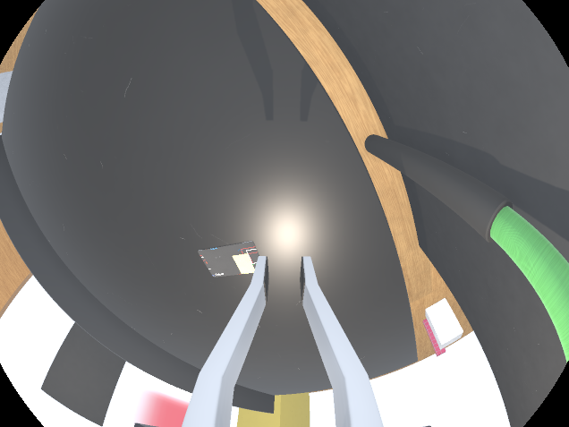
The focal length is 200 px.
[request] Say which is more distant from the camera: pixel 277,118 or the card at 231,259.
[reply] The card at 231,259.
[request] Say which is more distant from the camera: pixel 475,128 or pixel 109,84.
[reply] Pixel 475,128.
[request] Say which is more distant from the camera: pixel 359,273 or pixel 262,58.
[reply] Pixel 359,273.
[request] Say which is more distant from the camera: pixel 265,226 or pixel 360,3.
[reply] Pixel 360,3.
